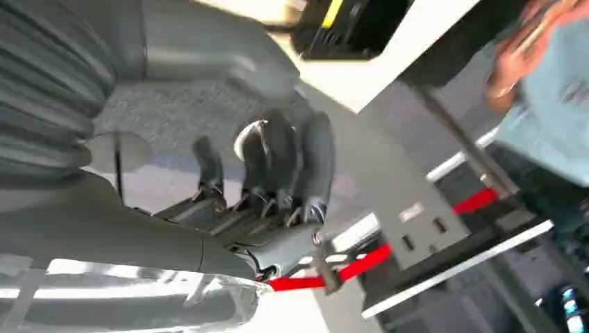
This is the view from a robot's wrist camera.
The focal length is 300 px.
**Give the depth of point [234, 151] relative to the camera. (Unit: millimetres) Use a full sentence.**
From where the picture was taken, point [234, 151] is about 1780 millimetres away.

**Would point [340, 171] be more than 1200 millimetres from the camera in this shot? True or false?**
true

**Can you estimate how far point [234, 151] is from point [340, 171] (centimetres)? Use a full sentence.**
The direct distance between point [340, 171] and point [234, 151] works out to 103.8 centimetres.

